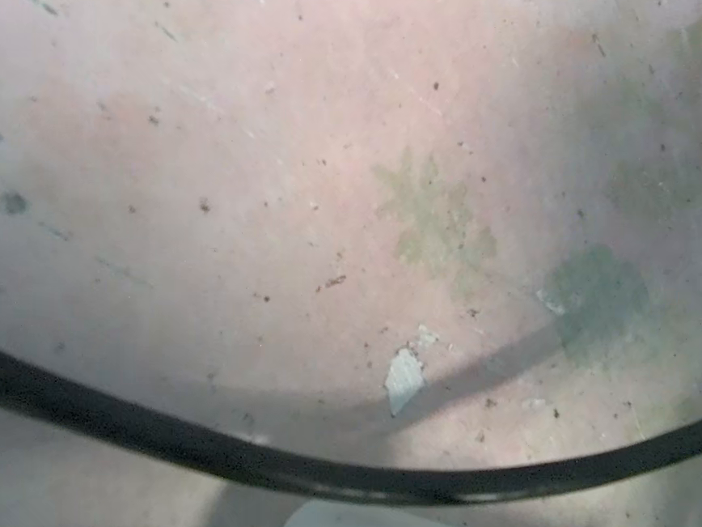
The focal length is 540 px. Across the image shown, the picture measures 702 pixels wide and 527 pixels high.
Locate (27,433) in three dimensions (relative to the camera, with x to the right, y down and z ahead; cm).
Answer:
(-4.7, 2.3, 8.1)

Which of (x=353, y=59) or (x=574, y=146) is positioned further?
(x=574, y=146)

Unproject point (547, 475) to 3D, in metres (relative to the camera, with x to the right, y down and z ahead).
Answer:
(0.048, 0.048, 0.128)

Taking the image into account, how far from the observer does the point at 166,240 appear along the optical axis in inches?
3.51

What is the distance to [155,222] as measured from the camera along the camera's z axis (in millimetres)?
88

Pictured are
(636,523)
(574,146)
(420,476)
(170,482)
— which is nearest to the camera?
(170,482)

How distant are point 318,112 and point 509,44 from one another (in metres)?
0.051

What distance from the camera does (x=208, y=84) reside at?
0.298ft

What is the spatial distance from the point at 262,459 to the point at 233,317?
0.081ft

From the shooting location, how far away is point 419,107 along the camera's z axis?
0.364 ft

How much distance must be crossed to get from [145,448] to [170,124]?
0.160ft

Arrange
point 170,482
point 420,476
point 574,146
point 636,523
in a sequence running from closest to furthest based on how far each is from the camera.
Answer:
point 170,482, point 420,476, point 574,146, point 636,523

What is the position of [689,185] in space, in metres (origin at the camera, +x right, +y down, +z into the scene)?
(0.101, -0.021, 0.158)

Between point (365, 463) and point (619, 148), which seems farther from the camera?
point (619, 148)

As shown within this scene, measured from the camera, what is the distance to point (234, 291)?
0.095 meters

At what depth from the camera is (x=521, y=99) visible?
0.124 meters

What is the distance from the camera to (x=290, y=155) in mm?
98

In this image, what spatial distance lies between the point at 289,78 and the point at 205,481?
2.64 inches

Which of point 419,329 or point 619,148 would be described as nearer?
point 419,329

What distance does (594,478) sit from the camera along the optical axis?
0.132 metres

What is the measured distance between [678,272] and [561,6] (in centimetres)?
8.1

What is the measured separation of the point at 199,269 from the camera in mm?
92

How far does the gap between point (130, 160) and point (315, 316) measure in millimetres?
40
